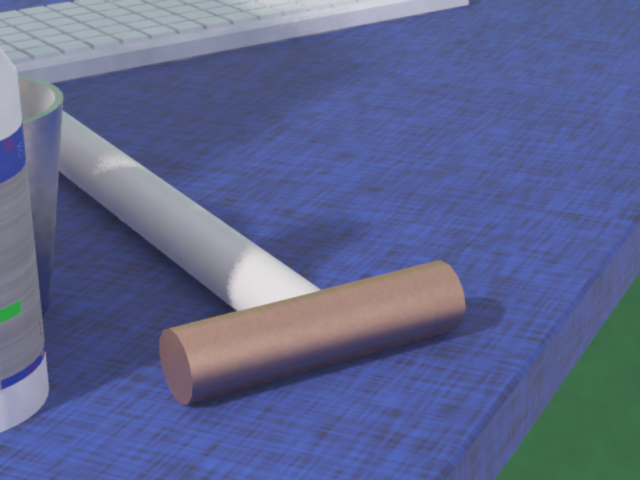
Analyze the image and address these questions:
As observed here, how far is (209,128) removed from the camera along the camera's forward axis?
0.807 metres

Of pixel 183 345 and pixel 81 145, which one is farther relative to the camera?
pixel 81 145

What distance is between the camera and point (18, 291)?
50.2 centimetres

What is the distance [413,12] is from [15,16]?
0.258m

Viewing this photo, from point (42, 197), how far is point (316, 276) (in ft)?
0.392

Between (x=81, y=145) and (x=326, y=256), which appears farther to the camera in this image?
(x=81, y=145)

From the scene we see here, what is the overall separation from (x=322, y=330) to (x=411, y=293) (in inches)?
1.53

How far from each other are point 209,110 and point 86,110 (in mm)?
68

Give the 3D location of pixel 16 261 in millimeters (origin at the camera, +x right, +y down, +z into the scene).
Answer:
(-99, 7, 499)

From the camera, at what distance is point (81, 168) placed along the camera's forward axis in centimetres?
69.9

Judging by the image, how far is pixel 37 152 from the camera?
55.7 centimetres

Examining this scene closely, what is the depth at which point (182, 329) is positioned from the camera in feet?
1.701

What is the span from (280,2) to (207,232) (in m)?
0.417

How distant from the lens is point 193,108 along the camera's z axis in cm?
84.0

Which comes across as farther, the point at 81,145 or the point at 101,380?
the point at 81,145

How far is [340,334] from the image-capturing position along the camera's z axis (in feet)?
1.760

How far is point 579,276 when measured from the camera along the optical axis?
2.026ft

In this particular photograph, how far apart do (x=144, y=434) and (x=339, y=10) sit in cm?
52.7

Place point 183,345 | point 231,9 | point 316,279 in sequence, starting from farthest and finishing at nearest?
point 231,9, point 316,279, point 183,345

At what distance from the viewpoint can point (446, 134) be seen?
0.789 meters

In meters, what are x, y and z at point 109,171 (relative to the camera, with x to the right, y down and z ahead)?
(-0.093, -0.030, 0.678)

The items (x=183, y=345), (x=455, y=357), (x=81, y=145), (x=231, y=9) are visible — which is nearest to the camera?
(x=183, y=345)

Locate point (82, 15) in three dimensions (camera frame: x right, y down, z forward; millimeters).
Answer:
(-150, -142, 972)
